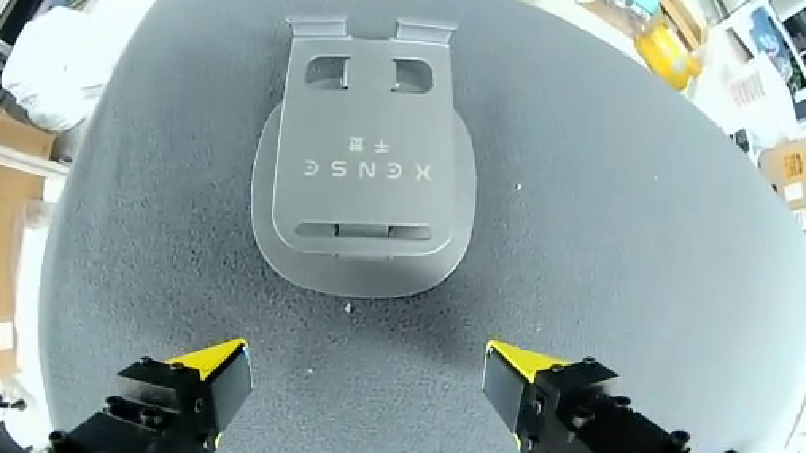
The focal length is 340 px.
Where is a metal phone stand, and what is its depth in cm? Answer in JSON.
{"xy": [364, 180], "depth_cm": 10.4}
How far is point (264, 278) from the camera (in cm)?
11.8
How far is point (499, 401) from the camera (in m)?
0.087
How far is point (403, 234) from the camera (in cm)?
10.5
